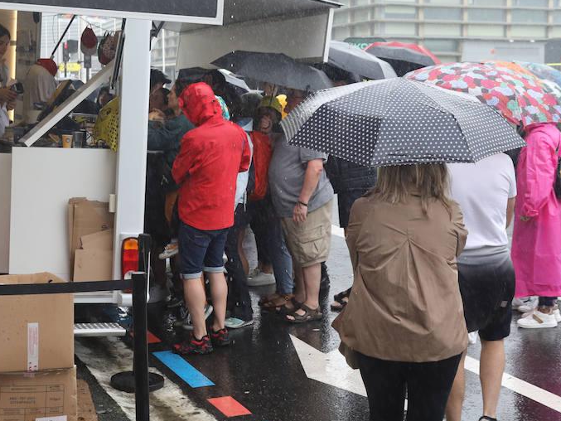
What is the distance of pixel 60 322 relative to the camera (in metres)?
4.69

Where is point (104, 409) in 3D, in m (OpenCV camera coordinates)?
(-0.99, 1.12, 5.50)

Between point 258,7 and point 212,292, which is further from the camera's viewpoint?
point 258,7

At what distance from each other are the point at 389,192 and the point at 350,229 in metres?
0.20

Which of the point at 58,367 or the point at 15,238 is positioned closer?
the point at 58,367

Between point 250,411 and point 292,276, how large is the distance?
9.86 feet

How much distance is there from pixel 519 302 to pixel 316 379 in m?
2.46

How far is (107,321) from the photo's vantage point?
257 inches

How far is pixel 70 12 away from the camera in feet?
13.7

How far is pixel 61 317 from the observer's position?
469cm

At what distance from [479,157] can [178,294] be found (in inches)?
191

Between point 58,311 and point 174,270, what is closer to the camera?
point 58,311

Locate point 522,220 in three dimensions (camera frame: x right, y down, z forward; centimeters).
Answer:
(187, 8, 744)

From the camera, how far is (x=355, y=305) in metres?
3.56

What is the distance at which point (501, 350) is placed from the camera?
4.93m

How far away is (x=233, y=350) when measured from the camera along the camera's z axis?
6.86m

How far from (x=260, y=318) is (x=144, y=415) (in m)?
3.35

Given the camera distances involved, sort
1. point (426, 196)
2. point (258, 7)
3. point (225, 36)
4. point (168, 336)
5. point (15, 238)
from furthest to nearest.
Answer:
point (225, 36), point (258, 7), point (168, 336), point (15, 238), point (426, 196)

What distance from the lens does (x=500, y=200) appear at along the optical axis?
15.0ft

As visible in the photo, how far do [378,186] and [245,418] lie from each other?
2.30 metres

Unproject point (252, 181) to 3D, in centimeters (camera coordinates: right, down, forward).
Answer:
(-23, -24, 793)

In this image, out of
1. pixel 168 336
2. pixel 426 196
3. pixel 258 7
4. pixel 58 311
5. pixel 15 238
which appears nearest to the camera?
pixel 426 196

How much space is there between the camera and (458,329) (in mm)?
3513
